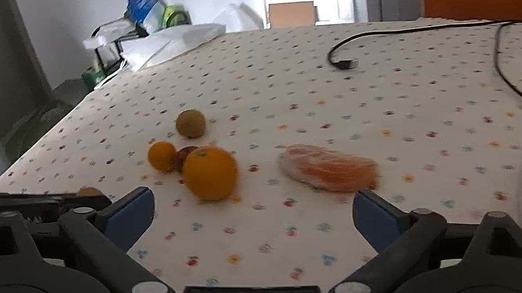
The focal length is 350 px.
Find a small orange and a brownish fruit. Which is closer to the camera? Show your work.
Small orange: pixel (210, 167), depth ≈ 22.9 cm
Brownish fruit: pixel (189, 123), depth ≈ 30.8 cm
Comparison: 22.9 < 30.8
Closer to the camera: small orange
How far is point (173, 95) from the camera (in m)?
0.404
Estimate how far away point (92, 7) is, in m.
2.145
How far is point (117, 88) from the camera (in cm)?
46.5
